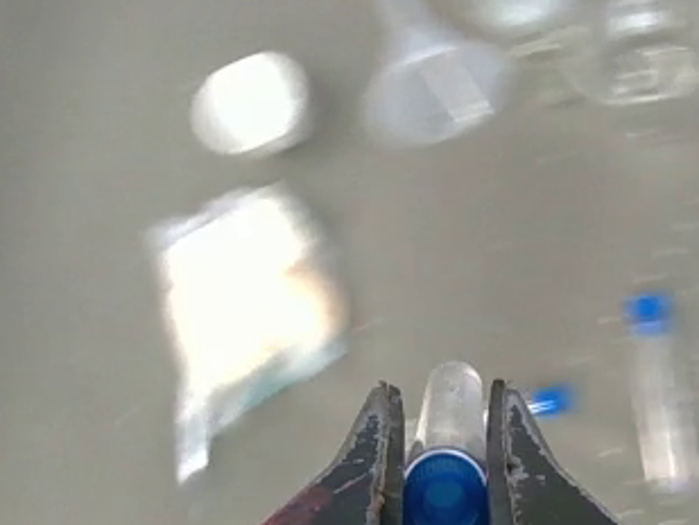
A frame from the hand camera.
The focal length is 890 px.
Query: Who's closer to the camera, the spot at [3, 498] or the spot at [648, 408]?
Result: spot at [648, 408]
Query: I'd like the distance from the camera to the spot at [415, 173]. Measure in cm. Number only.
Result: 44.6
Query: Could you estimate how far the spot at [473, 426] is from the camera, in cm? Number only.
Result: 12.5
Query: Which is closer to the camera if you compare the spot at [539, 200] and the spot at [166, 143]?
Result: spot at [539, 200]
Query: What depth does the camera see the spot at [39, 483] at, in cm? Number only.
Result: 50.3
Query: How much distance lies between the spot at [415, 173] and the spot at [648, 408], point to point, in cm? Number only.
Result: 16.2
